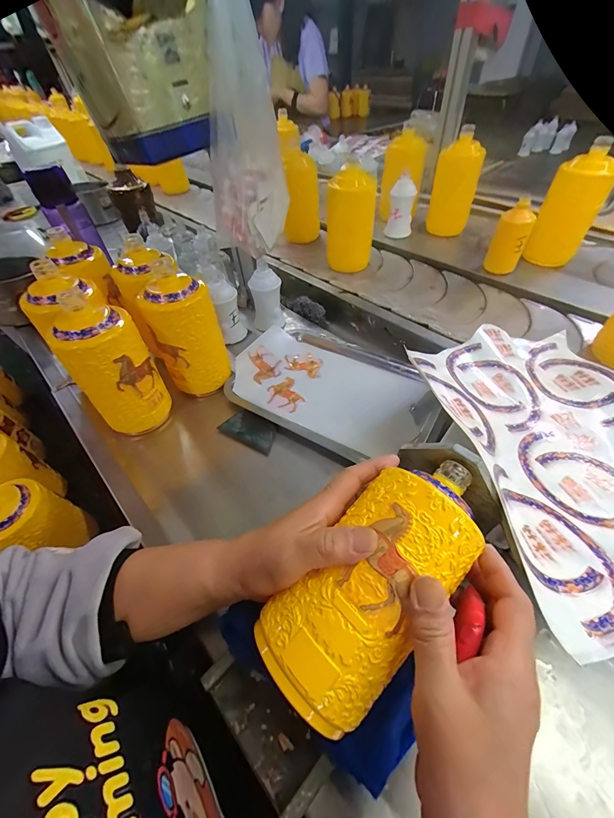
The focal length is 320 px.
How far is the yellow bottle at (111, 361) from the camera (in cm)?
40.4
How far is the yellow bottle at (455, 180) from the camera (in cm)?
69.0
